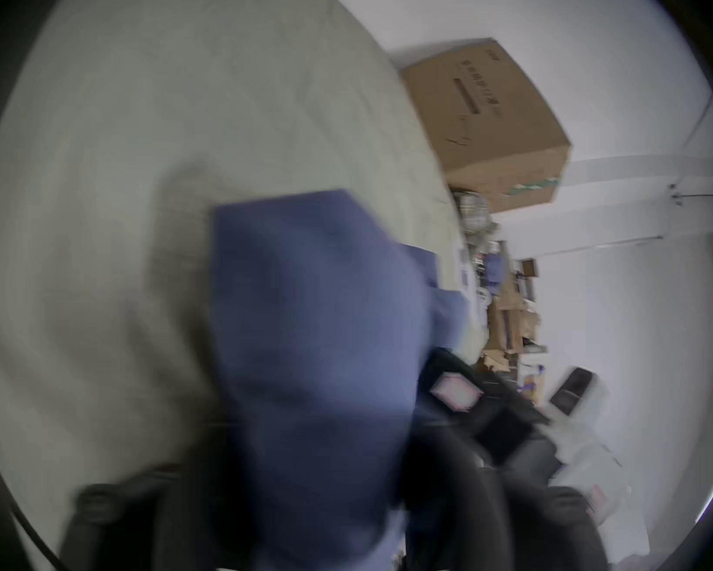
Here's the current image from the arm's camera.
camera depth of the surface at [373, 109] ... 23.7 centimetres.
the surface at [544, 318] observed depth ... 207.2 centimetres.
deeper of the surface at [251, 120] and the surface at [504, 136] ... The surface at [504, 136].
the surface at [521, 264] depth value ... 221.5 centimetres.
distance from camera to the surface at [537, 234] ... 214.0 centimetres.
